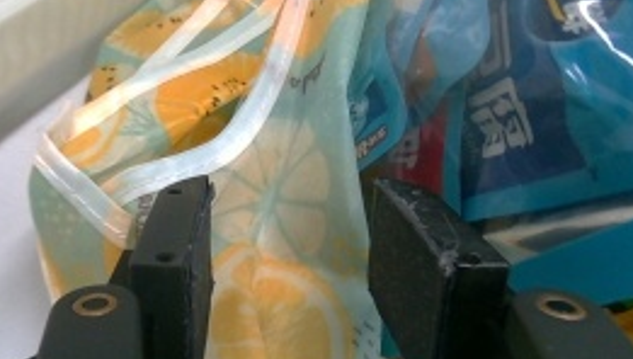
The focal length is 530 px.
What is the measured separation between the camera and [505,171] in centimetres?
10.4

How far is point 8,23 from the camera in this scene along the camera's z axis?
0.128 metres

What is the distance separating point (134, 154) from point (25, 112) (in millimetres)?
57

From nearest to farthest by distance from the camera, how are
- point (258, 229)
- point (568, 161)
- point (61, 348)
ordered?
point (61, 348), point (568, 161), point (258, 229)

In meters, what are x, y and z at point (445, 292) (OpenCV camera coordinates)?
(0.017, 0.015, 0.073)

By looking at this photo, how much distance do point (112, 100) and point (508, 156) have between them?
0.097 meters

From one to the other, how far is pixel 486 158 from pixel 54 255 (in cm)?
9.2

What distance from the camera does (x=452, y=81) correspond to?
0.368 ft

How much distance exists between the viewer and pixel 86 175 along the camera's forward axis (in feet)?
0.363

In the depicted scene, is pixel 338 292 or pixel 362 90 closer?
pixel 338 292

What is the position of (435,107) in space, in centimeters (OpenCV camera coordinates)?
(2.4, -1.5, 11.5)

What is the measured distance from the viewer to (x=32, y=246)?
0.140m

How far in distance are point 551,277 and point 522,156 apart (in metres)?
0.022

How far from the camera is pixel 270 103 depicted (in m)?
0.128

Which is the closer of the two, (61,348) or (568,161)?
(61,348)

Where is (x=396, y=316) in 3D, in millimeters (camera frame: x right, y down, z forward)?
(13, 23, 89)

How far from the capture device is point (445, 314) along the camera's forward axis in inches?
2.89

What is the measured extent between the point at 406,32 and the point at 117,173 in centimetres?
7.4

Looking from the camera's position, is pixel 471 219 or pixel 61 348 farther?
pixel 471 219

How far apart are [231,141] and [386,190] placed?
0.138 ft

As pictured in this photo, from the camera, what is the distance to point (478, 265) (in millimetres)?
72

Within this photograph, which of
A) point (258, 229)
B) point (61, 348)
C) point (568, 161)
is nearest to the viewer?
point (61, 348)

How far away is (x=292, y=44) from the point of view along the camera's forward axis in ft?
0.446
